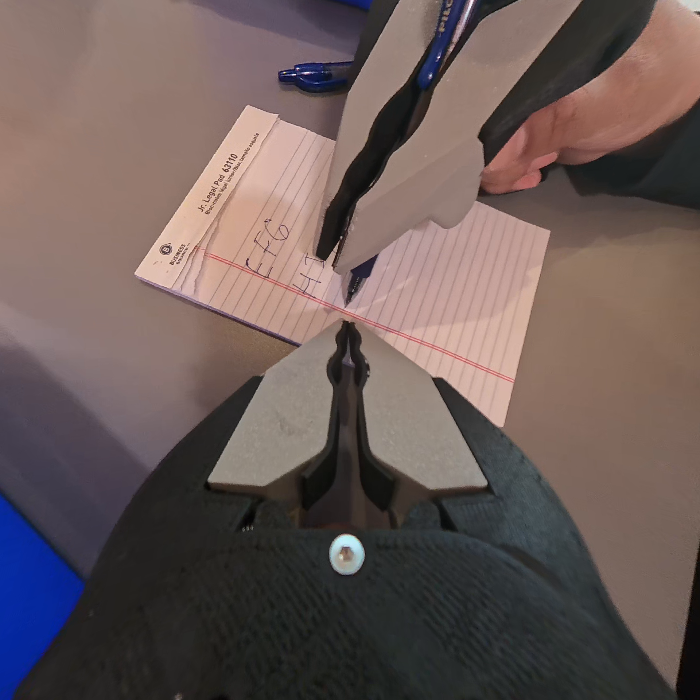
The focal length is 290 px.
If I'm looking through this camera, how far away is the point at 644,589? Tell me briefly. I'd say 5.6 inches.
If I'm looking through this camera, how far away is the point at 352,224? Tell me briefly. I'd say 4.4 inches.
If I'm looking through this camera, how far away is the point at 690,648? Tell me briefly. I'd say 5.5 inches.
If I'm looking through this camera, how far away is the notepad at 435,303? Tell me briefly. I'd say 6.6 inches.
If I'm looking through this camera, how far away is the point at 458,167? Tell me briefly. I'd say 3.8 inches.
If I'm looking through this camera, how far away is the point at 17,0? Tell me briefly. I'd say 7.4 inches.
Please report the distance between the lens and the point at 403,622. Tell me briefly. About 1.7 inches from the camera.
